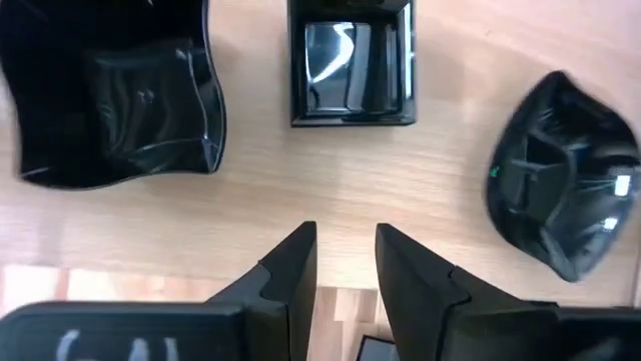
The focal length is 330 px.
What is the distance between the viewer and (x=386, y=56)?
173 millimetres

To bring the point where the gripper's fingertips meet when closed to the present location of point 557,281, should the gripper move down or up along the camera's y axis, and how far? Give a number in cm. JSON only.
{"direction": "down", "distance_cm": 4.2}

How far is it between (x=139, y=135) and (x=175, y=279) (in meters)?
0.081

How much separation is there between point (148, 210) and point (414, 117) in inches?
6.01

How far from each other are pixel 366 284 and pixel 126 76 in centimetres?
17.3

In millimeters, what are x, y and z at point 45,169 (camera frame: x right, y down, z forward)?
(-119, -6, 138)

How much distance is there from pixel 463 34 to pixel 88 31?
0.203 m

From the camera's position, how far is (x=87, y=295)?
1.039 ft

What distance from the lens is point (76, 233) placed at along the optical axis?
0.173m

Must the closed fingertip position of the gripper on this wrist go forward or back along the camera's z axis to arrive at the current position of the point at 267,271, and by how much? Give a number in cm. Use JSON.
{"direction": "back", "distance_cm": 4.0}

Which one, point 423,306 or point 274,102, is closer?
point 423,306

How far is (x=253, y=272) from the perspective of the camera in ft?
0.227

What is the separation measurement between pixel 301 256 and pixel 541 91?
16.7 cm

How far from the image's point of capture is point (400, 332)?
0.276 ft

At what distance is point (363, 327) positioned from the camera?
348 mm

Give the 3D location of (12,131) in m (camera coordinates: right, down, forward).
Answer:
(-0.162, -0.027, 0.168)

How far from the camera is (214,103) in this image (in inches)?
6.13

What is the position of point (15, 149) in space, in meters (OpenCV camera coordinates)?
(-0.161, -0.018, 0.168)

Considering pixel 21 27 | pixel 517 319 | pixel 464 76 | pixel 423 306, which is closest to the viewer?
pixel 517 319

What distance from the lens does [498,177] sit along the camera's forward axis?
6.79 inches

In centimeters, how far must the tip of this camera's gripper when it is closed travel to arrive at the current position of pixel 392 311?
2.7

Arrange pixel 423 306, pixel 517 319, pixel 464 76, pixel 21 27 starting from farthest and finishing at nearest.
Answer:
pixel 464 76 → pixel 21 27 → pixel 423 306 → pixel 517 319

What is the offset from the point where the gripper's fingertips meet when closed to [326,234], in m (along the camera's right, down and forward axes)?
(-0.008, 0.010, 0.077)

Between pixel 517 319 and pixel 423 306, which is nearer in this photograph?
pixel 517 319

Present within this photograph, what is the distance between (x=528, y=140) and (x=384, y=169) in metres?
0.080

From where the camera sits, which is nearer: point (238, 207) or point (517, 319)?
point (517, 319)

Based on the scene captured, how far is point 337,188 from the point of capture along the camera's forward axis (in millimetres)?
187
